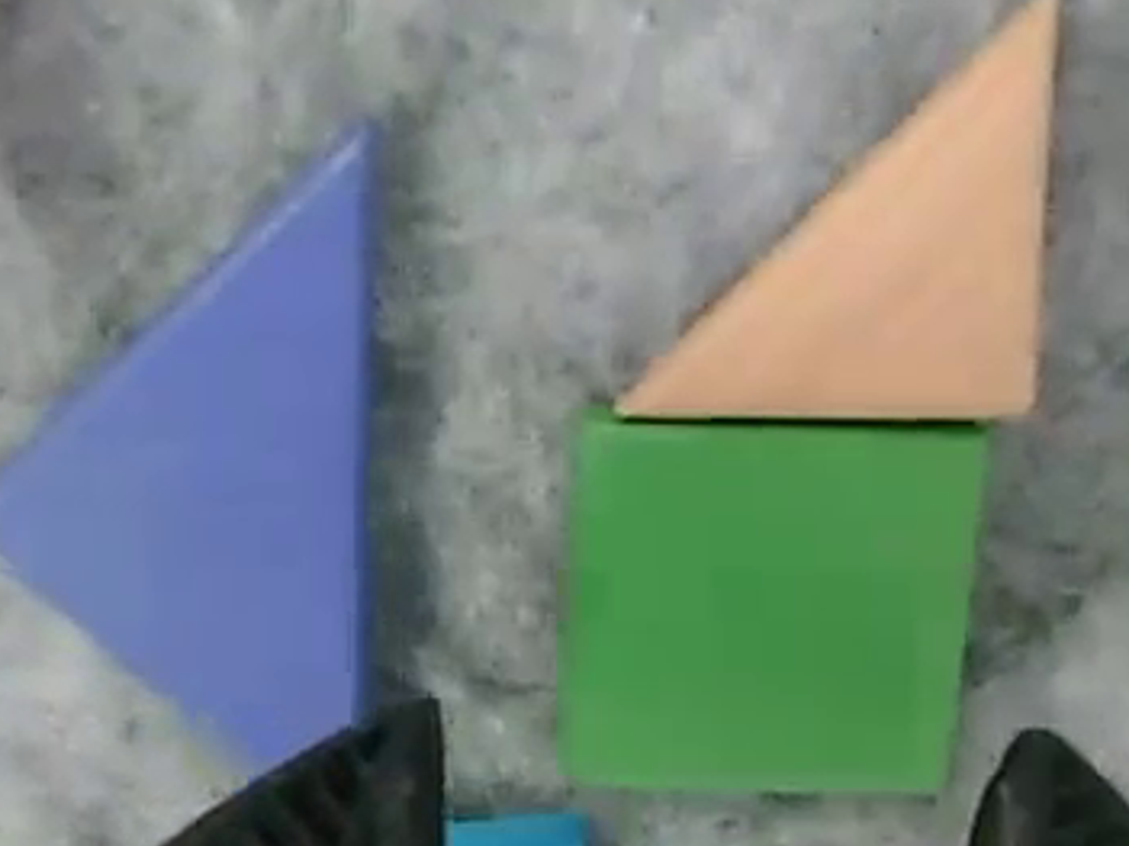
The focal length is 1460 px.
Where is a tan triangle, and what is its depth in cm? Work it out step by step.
Pixel: (908, 265)
Edge pixels: (832, 191), (1033, 399)
Size in the image = √((1033 - 832)² + (399 - 191)²) = 289 px
Actual size ≈ 2.5 cm
Depth = focal length · actual size / size in the image = 1460 · 2.5 / 289 = 12.6 cm
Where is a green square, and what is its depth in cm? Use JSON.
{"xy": [773, 603], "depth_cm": 12.9}
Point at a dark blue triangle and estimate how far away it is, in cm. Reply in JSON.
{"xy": [223, 468], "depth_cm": 12.5}
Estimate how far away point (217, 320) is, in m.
0.12
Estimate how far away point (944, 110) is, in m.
0.12
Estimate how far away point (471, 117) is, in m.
0.12
